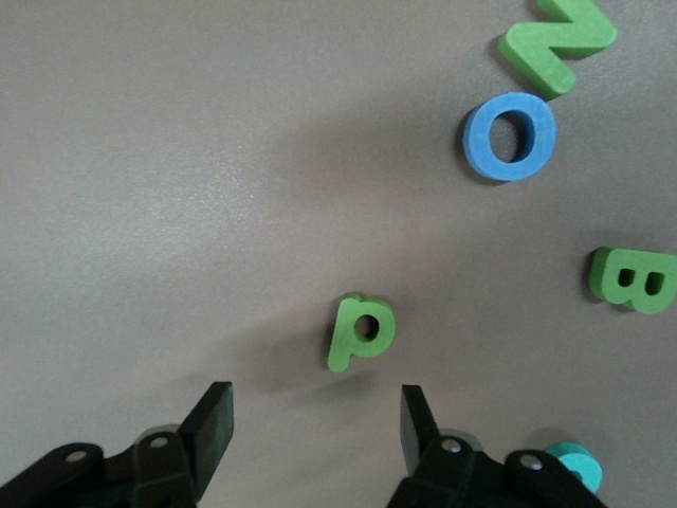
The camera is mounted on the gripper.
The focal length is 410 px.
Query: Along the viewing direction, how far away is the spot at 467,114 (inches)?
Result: Approximately 6.2 inches.
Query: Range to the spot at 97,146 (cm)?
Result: About 16.1 centimeters from the camera.
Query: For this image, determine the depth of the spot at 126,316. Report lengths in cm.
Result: I'd estimate 17.4 centimeters.
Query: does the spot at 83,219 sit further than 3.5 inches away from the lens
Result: yes
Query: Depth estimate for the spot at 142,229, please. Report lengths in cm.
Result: The spot at 142,229 sits about 16.7 centimeters away.
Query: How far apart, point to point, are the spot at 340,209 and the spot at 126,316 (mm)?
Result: It comes to 102 millimeters.
